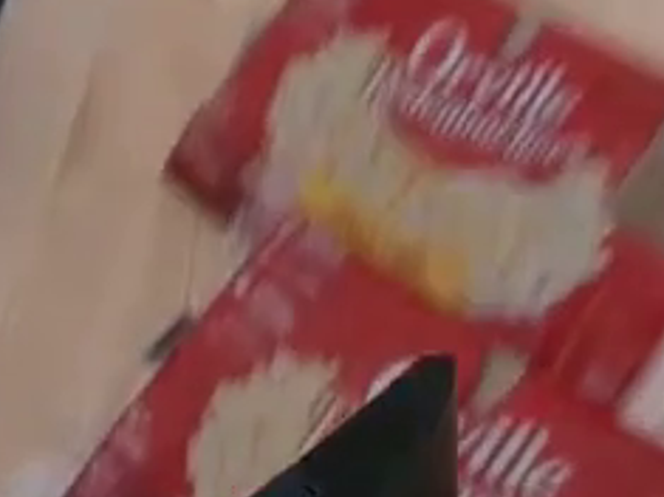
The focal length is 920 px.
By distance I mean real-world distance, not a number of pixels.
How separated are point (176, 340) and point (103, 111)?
0.363 ft

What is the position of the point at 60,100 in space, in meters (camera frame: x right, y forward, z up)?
(-0.094, 0.347, 0.053)

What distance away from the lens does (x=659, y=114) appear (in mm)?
227

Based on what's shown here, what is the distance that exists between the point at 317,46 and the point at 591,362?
133 millimetres

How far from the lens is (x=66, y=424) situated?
288 millimetres

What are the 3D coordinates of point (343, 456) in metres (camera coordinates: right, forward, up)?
(0.001, 0.079, -0.018)

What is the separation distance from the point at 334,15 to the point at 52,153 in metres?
0.117

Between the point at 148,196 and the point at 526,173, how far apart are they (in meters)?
0.130

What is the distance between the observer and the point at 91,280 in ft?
1.005

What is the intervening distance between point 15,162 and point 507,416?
21.5 cm

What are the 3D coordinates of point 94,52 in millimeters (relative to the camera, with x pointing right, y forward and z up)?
(-84, 350, 71)

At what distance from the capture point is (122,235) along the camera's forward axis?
30.8cm

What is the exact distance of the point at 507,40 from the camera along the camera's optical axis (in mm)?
254

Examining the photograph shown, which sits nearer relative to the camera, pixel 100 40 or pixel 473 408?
pixel 473 408

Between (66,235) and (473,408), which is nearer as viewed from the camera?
(473,408)

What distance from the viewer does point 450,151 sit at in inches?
9.92

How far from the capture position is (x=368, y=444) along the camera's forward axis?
8.0 cm

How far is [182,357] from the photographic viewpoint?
24.8 centimetres

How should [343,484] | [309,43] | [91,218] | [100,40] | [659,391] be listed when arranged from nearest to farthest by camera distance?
[343,484], [659,391], [309,43], [91,218], [100,40]

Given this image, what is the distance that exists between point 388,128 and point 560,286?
7.2 cm

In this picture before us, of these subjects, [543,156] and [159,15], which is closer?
[543,156]

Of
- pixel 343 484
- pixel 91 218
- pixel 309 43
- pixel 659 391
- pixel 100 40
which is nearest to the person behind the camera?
pixel 343 484

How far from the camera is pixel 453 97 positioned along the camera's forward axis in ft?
0.841
